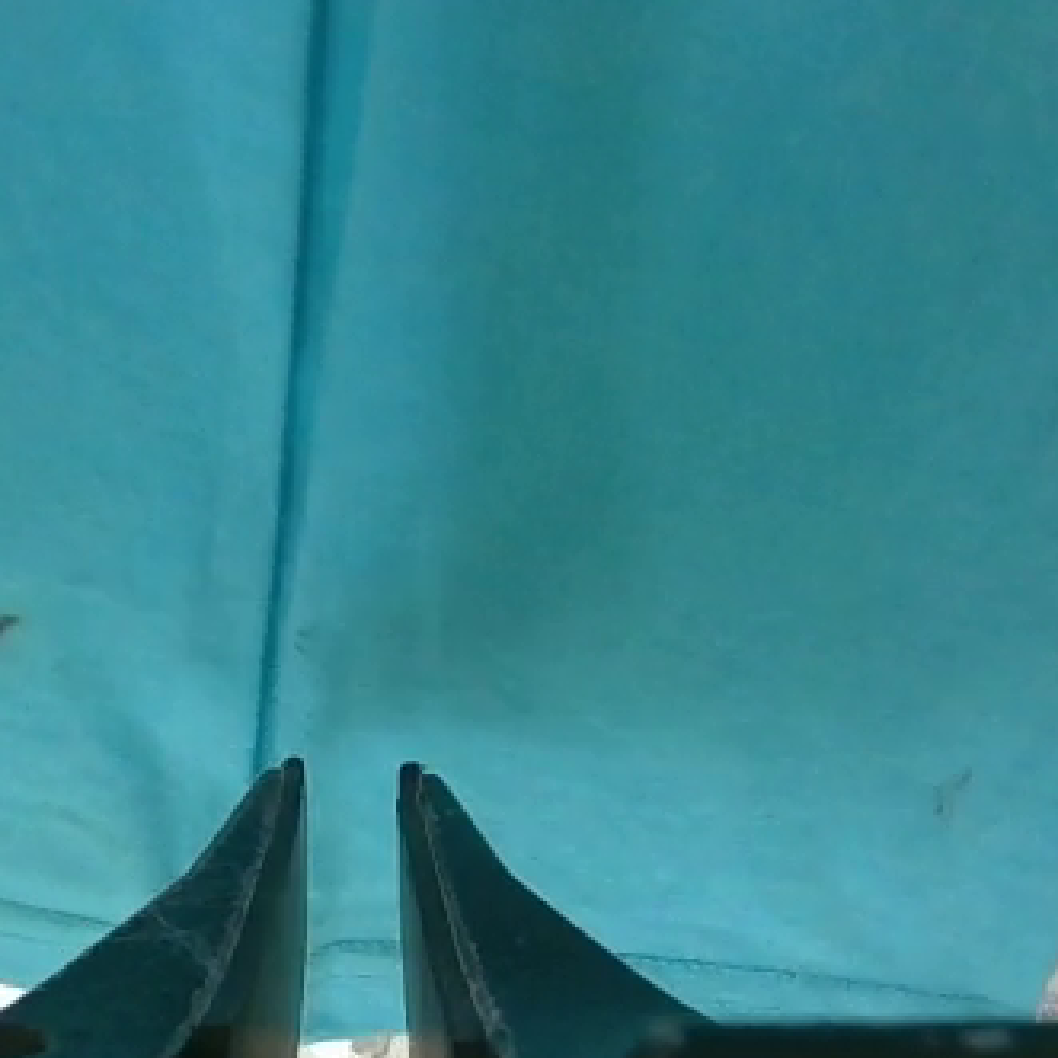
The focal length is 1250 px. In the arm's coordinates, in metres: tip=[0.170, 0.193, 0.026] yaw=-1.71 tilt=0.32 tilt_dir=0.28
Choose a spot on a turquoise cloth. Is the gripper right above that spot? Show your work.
Turquoise cloth: pixel (723, 350)
Spot straight below the gripper: (365, 716)
Error right in the image: about 0.038 m
Error up in the image: about 0.051 m
Image right, in the arm's axes = (cos(yaw), sin(yaw)) = (cos(-1.71), sin(-1.71)) = (-0.139, -0.990)
Image up, in the arm's axes = (-sin(yaw), cos(yaw)) = (0.990, -0.139)
Move = error right * image right + error up * image up = 0.038 * (-0.139, -0.990) + 0.051 * (0.990, -0.139) = (0.045, -0.045) m
Target = tip + move = (0.170, 0.193) + (0.045, -0.045) = (0.215, 0.148) m
Distance to move = sqrt(0.045^2 + (-0.045)^2) = 0.064 m
Lined up (within 0.02 m)? 0.064 >= 0.02, so no
